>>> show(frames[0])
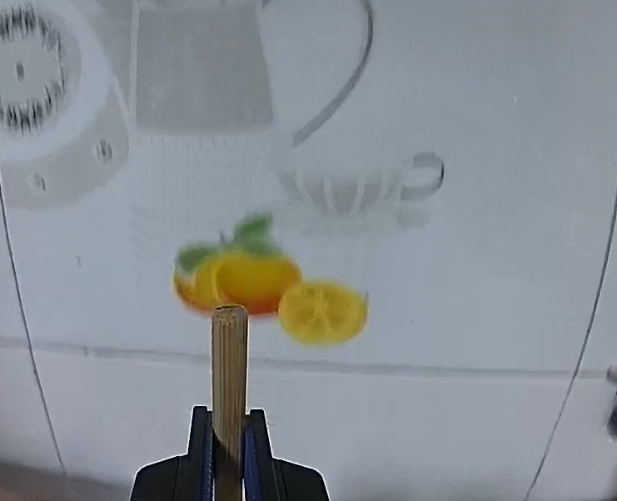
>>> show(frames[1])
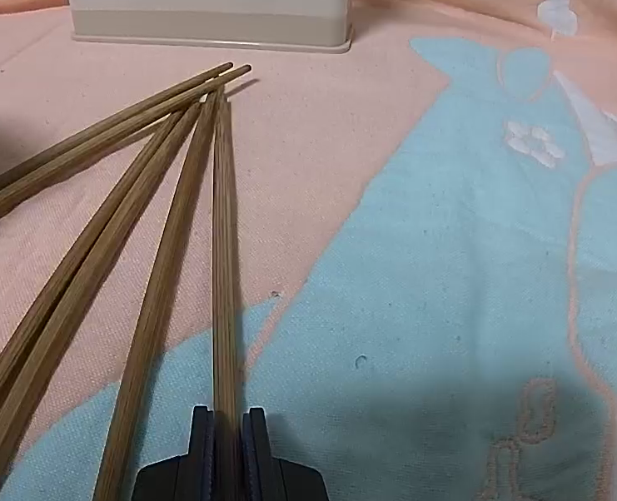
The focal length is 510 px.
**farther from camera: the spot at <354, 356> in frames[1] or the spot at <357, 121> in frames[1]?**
My answer is the spot at <357, 121> in frames[1].

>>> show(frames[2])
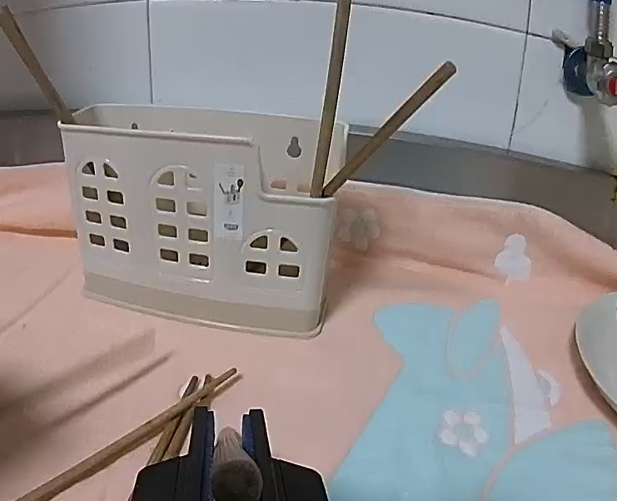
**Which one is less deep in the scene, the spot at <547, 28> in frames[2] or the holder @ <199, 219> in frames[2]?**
The holder @ <199, 219> in frames[2] is in front.

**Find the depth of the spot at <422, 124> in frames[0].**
22.9cm.

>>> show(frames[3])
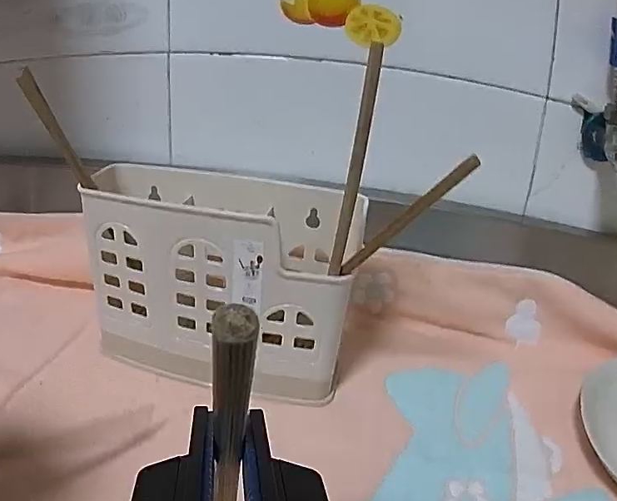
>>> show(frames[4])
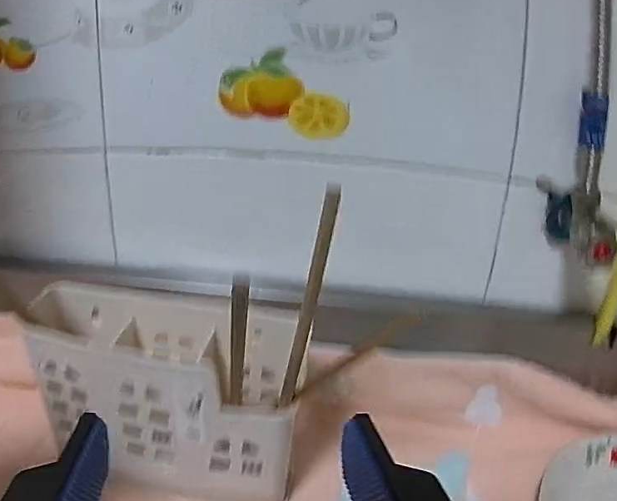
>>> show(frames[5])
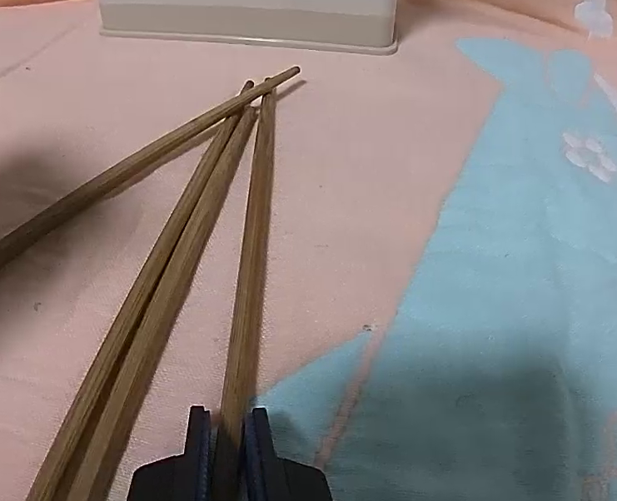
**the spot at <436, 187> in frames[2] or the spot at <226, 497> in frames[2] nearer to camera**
The spot at <226, 497> in frames[2] is the nearer one.

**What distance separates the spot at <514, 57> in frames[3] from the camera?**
About 38.7cm.

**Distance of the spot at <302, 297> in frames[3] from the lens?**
Depth: 33.0cm.

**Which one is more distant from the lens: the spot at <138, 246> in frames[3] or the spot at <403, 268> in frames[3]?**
The spot at <403, 268> in frames[3], by depth.

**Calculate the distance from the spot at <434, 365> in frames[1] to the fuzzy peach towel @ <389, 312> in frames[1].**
Just about 2.3cm.

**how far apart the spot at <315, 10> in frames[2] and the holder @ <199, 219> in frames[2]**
Roughly 21.6cm.

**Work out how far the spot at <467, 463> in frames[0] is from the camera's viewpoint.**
Somewhere near 29.6cm.

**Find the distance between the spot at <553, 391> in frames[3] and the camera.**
Around 40.1cm.

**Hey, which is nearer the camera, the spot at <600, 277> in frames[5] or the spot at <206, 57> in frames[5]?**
the spot at <600, 277> in frames[5]

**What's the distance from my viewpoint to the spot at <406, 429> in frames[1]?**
12.9cm or so.

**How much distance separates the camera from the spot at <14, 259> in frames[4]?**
Roughly 45.0cm.

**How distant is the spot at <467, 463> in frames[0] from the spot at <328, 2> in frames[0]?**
Roughly 27.4cm in a straight line.

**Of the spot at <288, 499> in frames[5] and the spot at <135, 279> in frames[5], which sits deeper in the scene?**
My answer is the spot at <135, 279> in frames[5].

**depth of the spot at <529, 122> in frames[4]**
Approximately 37.0cm.

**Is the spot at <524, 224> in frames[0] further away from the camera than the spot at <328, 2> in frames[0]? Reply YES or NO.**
YES

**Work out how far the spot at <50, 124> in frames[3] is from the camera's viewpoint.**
It's about 29.5cm away.

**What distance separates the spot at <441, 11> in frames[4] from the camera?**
Depth: 34.2cm.

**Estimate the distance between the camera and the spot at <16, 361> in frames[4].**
I'd say 43.6cm.

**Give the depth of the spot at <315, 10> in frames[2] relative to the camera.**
About 40.5cm from the camera.

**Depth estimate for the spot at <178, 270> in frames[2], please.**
It's 35.4cm away.

